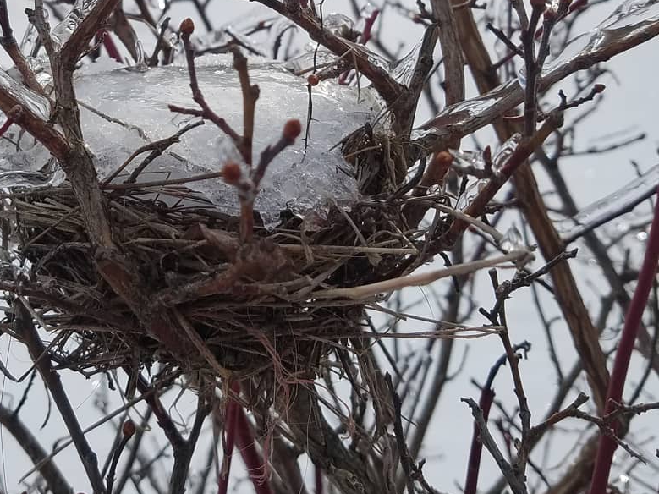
The range from the camera to the ice chunk seen at (208,150) is three hundred nine millimetres.
The range from the camera to pixel (366,147) is three hundred twelve millimetres.
The range from the camera to pixel (333,233) is two hundred ninety-nine millimetres.
The range from the camera to pixel (354,122) is three hundred twenty millimetres.
The range from the camera to pixel (267,211) is two hundred ninety-two millimetres.
